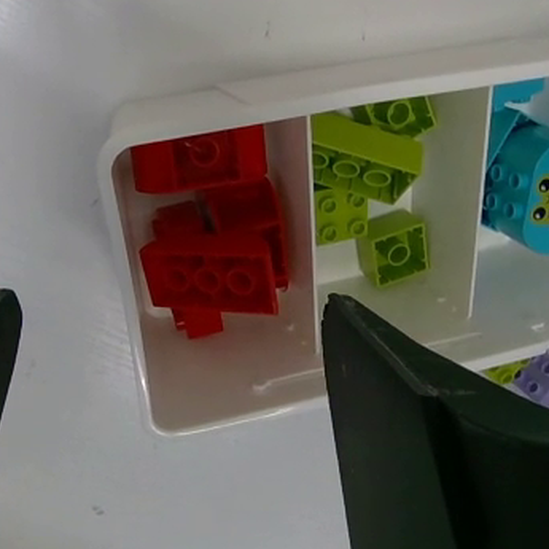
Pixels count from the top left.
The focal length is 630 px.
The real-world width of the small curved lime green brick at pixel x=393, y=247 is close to 0.04 meters.
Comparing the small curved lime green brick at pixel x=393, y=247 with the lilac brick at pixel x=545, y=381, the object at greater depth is the lilac brick.
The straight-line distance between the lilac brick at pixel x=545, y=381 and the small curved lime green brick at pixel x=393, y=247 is 0.17 meters.
